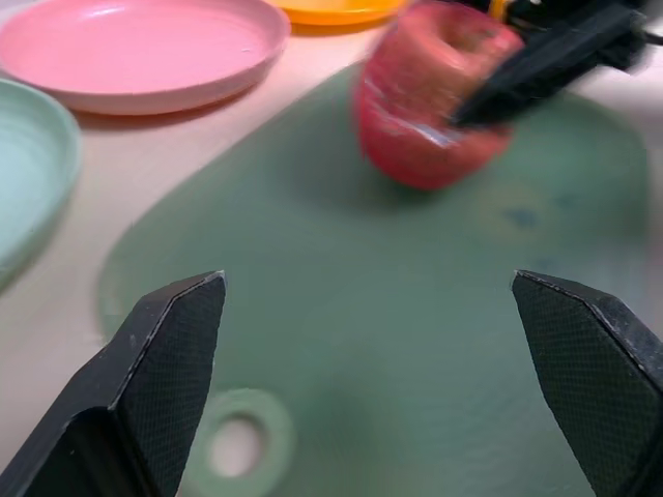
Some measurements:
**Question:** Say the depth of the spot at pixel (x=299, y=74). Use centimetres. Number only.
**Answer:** 29.8

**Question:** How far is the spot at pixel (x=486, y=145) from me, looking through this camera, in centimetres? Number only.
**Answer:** 17.2

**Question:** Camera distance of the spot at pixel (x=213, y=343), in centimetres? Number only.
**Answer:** 9.1

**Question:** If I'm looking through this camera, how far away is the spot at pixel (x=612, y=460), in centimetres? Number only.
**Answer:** 6.5

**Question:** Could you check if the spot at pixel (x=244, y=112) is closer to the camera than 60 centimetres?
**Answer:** yes

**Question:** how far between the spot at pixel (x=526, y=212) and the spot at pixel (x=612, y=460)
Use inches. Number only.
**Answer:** 6.2

